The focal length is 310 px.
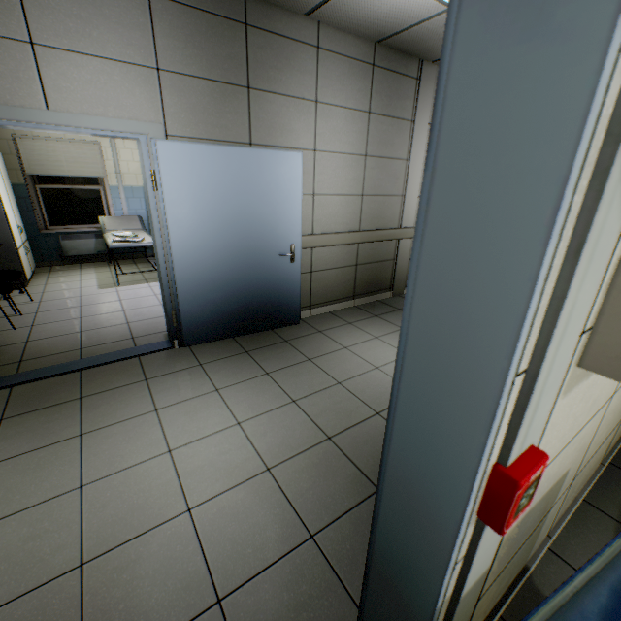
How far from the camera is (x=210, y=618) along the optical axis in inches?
52.1

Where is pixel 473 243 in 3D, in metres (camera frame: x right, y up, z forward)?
(0.26, 0.11, 0.49)

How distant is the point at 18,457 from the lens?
6.75 ft

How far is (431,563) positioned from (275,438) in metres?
1.69

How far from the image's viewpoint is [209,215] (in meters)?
3.09

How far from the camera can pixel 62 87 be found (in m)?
2.33

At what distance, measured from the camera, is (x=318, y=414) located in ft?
8.27

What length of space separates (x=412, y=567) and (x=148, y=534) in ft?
4.94

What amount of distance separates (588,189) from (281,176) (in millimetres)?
3236

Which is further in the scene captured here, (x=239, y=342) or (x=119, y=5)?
(x=239, y=342)

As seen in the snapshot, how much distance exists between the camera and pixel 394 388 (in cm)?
85

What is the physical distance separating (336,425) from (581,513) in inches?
60.3

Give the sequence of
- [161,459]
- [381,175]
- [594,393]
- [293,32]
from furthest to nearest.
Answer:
[381,175] > [293,32] > [161,459] > [594,393]

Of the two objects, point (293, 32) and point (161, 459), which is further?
point (293, 32)

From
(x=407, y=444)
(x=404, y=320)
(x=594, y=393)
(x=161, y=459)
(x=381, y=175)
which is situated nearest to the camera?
(x=407, y=444)

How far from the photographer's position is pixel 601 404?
1158mm

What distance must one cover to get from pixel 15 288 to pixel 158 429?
4.48 m

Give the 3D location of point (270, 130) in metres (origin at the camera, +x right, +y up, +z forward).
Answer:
(-0.43, 1.91, 3.29)

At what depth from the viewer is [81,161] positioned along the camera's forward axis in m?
6.25

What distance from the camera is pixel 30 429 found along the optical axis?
2.29m

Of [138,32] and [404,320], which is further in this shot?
[138,32]

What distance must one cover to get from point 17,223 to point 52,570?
20.1ft

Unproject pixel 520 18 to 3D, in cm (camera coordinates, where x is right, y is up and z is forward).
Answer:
(27, 37, 39)
